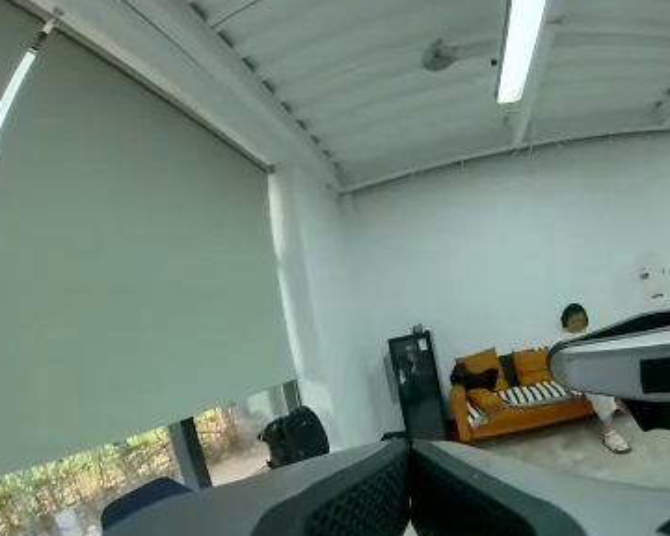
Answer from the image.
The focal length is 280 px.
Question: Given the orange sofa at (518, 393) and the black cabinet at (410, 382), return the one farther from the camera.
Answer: The black cabinet is the farther one.

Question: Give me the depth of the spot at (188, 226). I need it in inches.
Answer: The camera is 64.5 inches from the spot at (188, 226).

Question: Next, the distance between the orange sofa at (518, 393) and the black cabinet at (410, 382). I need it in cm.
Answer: About 105.6 centimeters apart.

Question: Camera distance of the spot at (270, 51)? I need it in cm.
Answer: I'd estimate 182.7 centimeters.

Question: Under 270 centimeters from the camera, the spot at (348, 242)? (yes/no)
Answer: no

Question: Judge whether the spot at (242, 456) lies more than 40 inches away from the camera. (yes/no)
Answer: yes

